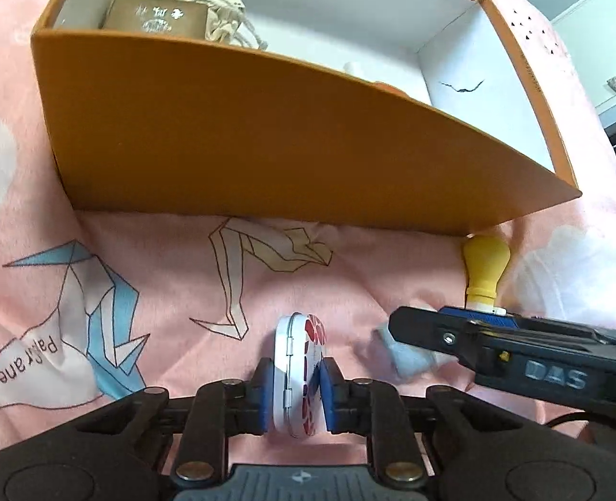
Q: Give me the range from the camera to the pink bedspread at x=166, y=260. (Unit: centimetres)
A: 16.2 centimetres
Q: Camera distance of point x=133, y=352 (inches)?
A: 5.6 inches
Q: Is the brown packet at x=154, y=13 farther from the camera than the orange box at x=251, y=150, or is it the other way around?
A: The brown packet
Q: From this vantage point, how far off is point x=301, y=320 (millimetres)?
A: 146 millimetres
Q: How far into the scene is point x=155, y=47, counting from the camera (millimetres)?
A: 73 millimetres
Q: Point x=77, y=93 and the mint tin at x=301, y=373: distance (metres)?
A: 0.125 metres
